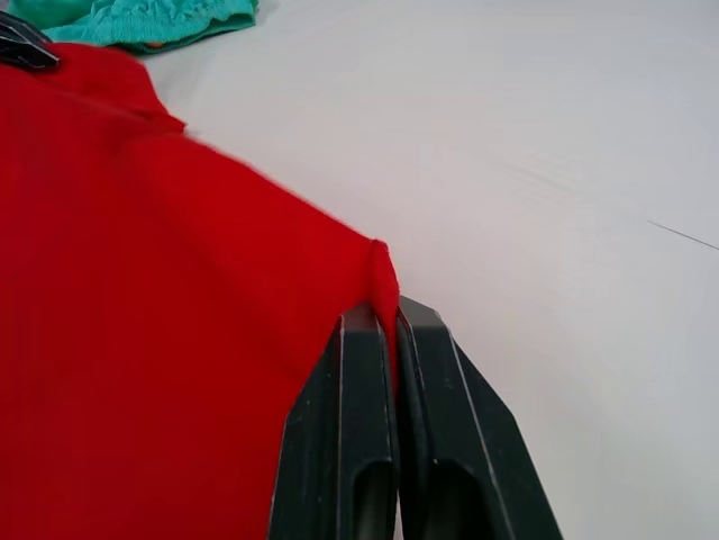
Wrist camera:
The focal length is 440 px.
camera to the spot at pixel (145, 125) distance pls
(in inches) 9.9 in
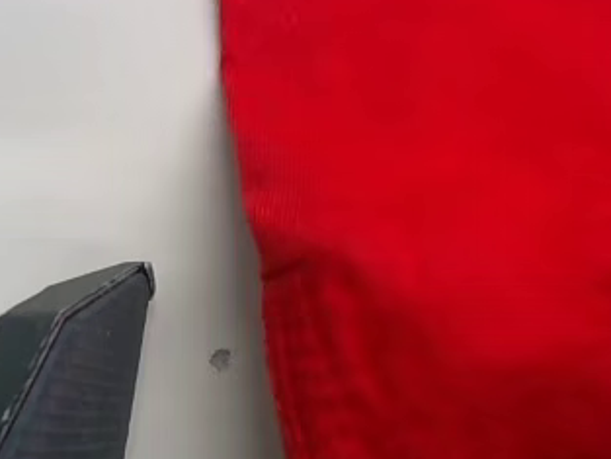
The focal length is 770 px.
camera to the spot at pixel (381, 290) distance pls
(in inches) 3.5 in
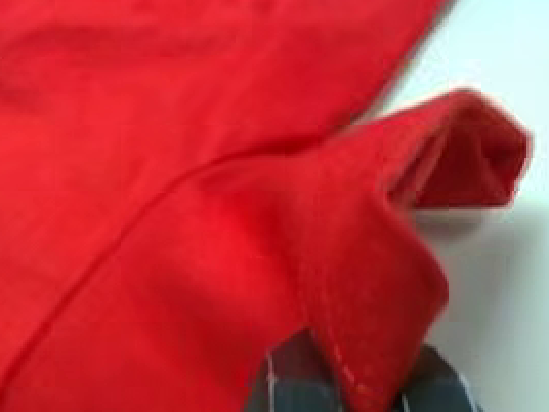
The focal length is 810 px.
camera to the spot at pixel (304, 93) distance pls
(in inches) 6.6 in
